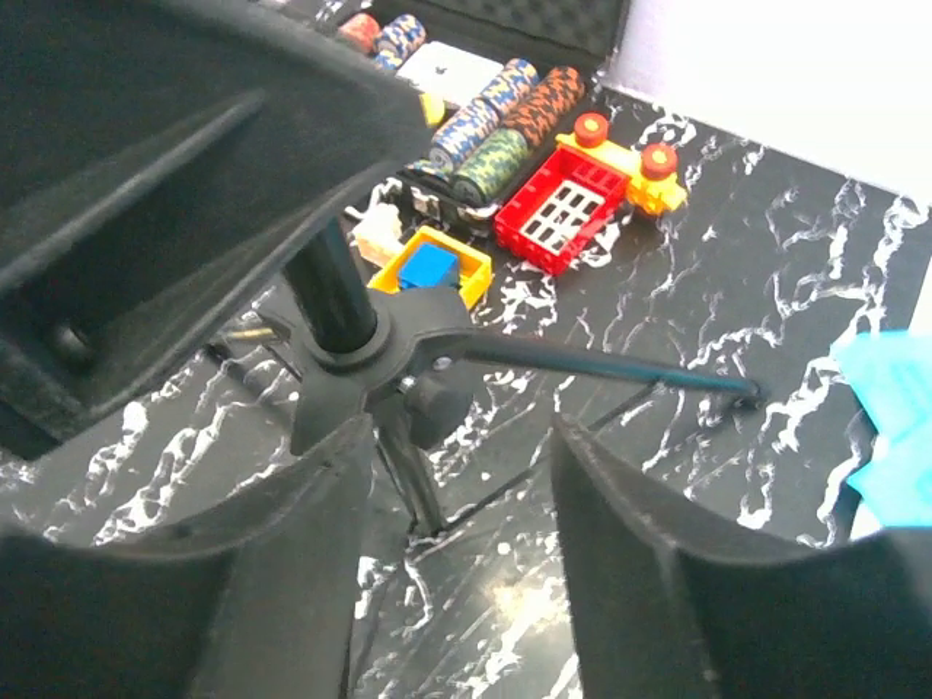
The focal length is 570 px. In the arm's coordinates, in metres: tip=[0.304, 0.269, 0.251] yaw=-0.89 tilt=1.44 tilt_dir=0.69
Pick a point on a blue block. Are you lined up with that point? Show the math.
Blue block: at (431, 265)
Spot straight below the gripper: (490, 600)
Error right in the picture ≈ -0.041 m
Error up in the picture ≈ 0.232 m
Picture right, in the arm's axes = (cos(yaw), sin(yaw)) = (cos(-0.89), sin(-0.89)) = (0.629, -0.777)
Picture up, in the arm's axes = (-sin(yaw), cos(yaw)) = (0.777, 0.629)
Move = error right * picture right + error up * picture up = -0.041 * (0.629, -0.777) + 0.232 * (0.777, 0.629) = (0.154, 0.178) m
Goal = tip + move = (0.304, 0.269) + (0.154, 0.178) = (0.458, 0.447) m
Length of the move = sqrt(0.154^2 + 0.178^2) = 0.235 m
Lined up (within 0.02 m)? 0.235 >= 0.02, so no
